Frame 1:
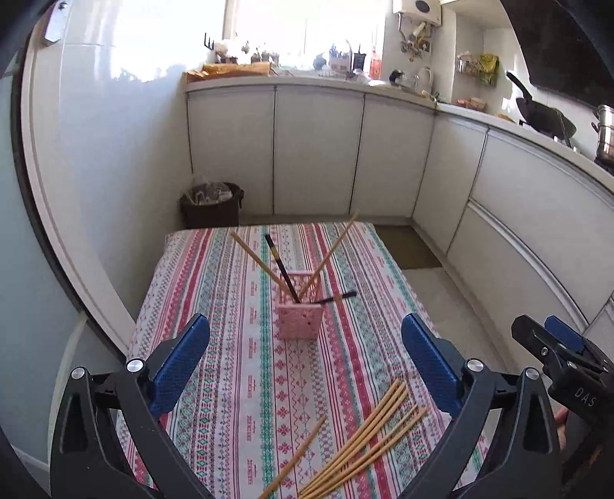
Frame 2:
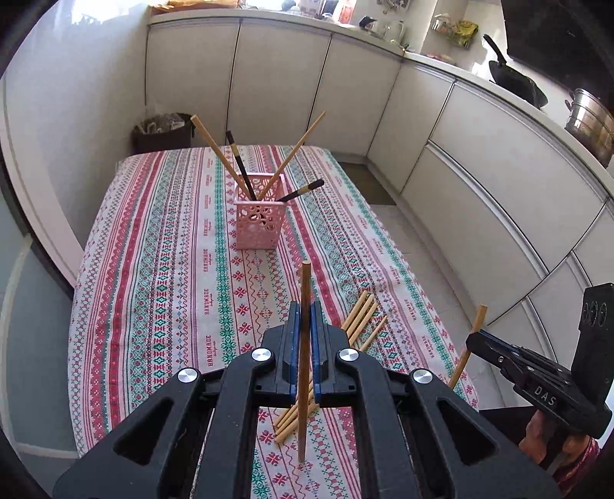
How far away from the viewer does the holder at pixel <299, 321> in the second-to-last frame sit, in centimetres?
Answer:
The camera is 35.8 cm from the holder at pixel <299, 321> in the second-to-last frame.
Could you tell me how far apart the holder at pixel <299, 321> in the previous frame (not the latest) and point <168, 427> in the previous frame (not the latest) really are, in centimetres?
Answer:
About 27.3 cm, straight-line.
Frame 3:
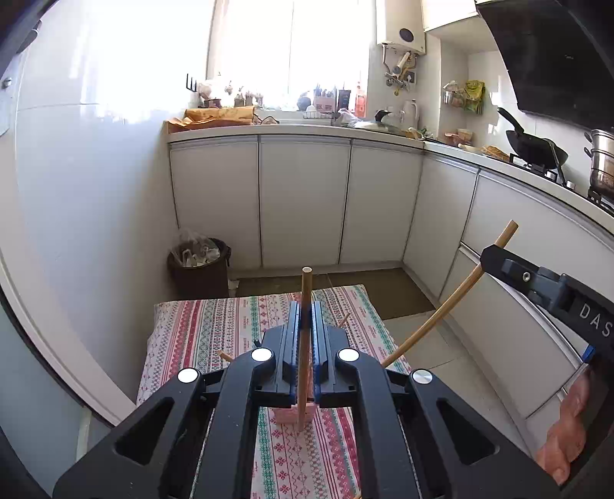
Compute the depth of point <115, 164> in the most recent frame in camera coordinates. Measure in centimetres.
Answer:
Maybe 45.1 cm.
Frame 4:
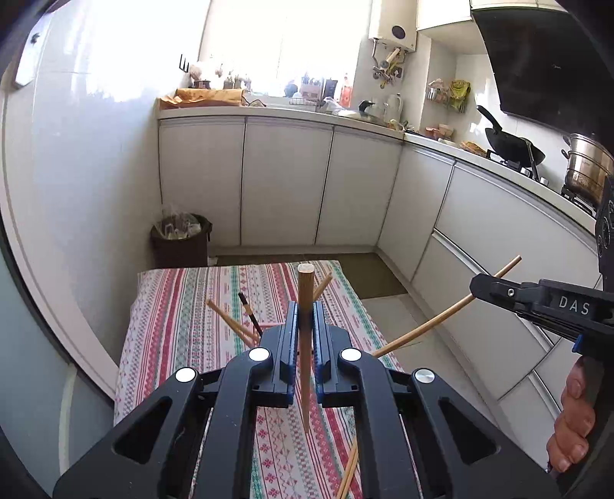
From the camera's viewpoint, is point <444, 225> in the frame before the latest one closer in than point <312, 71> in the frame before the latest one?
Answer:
yes
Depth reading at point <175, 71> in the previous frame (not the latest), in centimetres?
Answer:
I'd say 71.1 cm.
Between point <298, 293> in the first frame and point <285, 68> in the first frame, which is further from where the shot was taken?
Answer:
That would be point <285, 68> in the first frame.
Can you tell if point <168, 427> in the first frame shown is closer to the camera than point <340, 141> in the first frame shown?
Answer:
yes
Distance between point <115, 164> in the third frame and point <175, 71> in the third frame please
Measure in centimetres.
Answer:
It comes to 63.4 cm.
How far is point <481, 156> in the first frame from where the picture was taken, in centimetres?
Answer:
That's 70.2 cm.
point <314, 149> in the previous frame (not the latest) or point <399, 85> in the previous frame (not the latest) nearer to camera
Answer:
Pretty sure it's point <314, 149> in the previous frame (not the latest).
